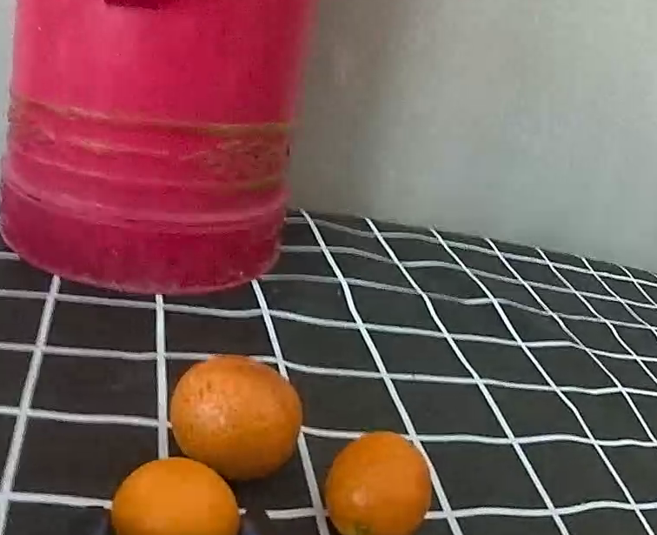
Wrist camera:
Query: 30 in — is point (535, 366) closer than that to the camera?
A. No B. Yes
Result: B. Yes
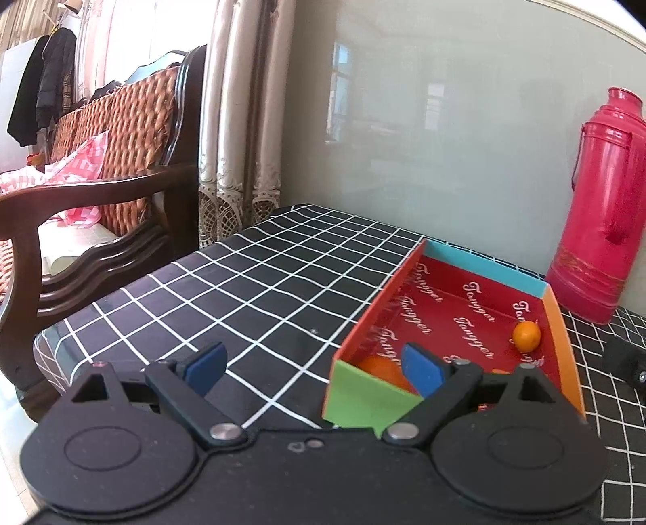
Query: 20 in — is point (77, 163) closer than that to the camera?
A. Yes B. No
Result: B. No
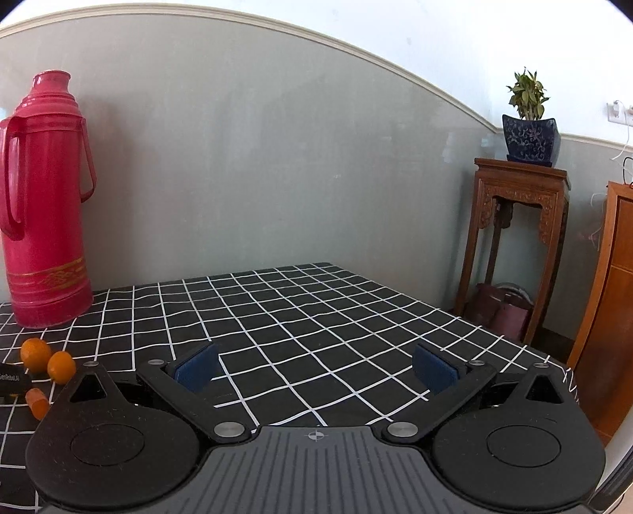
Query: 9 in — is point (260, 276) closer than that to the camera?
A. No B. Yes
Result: A. No
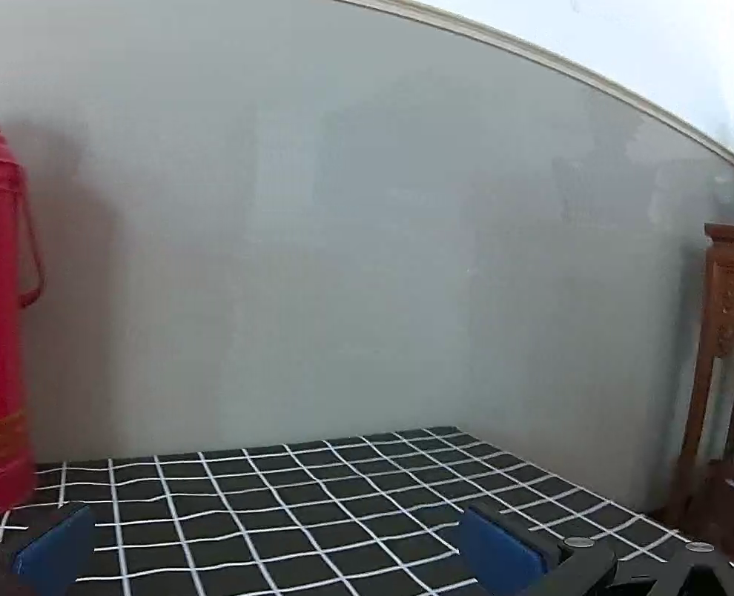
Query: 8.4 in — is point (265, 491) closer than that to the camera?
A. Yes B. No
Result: B. No
